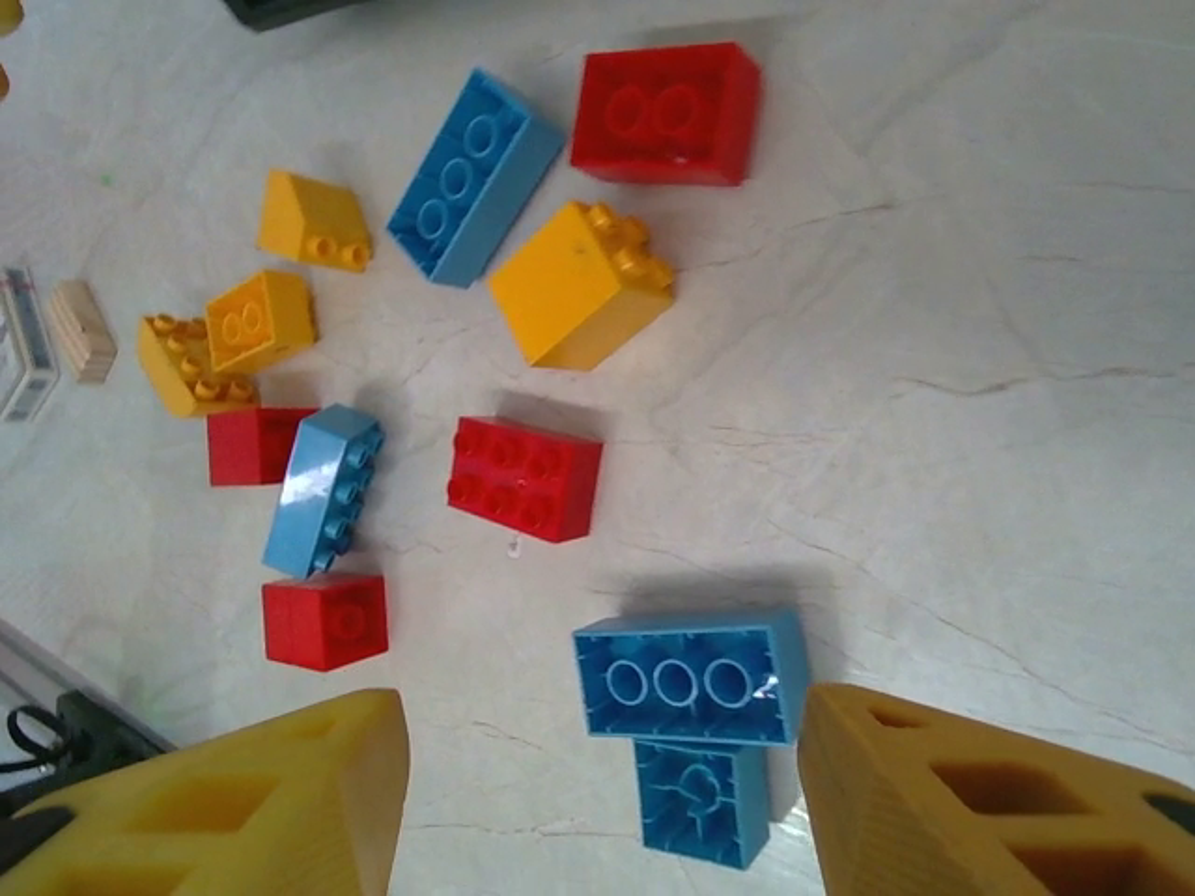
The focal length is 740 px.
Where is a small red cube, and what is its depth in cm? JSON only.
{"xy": [325, 620], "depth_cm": 27.9}
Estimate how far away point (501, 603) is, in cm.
26.8
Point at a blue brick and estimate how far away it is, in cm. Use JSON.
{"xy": [488, 159], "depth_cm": 23.7}
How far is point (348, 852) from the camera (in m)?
0.073
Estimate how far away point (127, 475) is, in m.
0.423
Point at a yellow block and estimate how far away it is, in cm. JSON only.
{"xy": [583, 288], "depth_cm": 20.4}
